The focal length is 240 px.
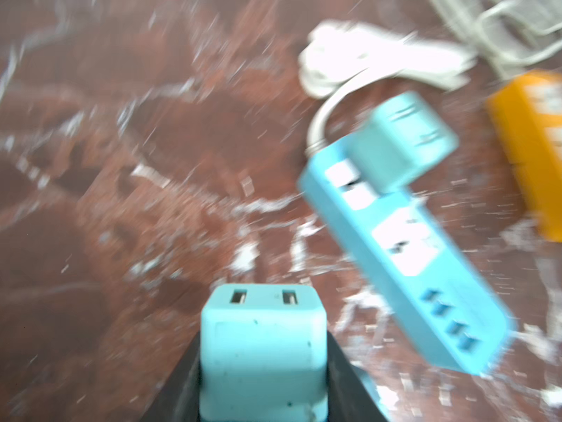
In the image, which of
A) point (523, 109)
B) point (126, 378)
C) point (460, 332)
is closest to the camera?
point (126, 378)

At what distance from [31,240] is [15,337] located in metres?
0.055

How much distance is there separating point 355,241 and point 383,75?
0.168 m

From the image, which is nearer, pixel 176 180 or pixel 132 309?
pixel 132 309

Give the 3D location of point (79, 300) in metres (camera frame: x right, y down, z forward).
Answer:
(-0.128, 0.053, 0.143)

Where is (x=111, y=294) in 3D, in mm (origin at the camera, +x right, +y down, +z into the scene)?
(-110, 51, 148)

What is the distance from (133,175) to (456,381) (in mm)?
277

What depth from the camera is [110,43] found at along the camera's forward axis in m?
0.217

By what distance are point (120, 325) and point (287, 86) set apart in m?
0.238

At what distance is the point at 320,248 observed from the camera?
189 millimetres

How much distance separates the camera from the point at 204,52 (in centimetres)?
23.7

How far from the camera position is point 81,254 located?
0.152 m

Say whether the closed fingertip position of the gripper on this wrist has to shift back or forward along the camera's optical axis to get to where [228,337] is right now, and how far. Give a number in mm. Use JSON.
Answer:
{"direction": "back", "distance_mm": 25}

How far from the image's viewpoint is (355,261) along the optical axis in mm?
189

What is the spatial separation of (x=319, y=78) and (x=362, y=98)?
60mm

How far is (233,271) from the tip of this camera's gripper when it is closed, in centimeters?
8.0

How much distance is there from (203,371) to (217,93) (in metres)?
0.216

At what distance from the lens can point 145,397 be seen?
0.134 meters

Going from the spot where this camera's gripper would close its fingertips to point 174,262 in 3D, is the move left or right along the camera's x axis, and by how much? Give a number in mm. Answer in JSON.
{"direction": "left", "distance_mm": 70}

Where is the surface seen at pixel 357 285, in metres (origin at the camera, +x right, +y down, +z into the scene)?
(0.058, 0.053, 0.185)

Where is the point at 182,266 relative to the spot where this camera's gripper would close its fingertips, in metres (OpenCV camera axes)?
(-0.064, -0.013, 0.068)

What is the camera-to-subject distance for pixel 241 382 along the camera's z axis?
0.234 feet

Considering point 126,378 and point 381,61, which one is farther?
point 381,61

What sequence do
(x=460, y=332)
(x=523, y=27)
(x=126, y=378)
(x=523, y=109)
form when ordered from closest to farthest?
(x=126, y=378)
(x=460, y=332)
(x=523, y=109)
(x=523, y=27)

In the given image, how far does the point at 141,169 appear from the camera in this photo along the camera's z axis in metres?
0.181

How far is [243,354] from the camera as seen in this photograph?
7.1 cm
